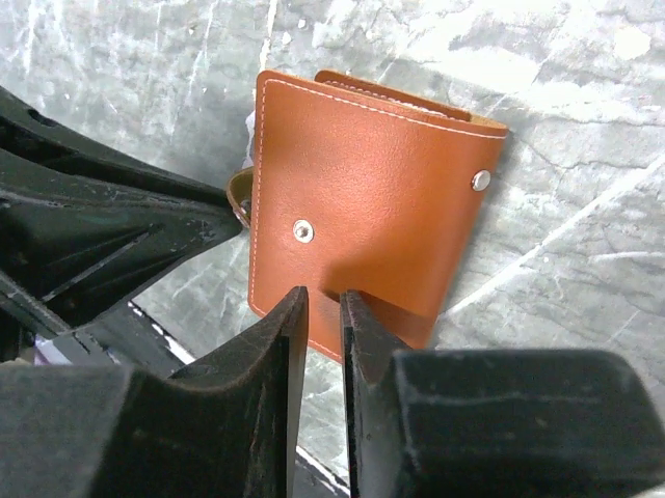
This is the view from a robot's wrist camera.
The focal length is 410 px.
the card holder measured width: 8.1 centimeters.
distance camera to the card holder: 13.1 centimeters.
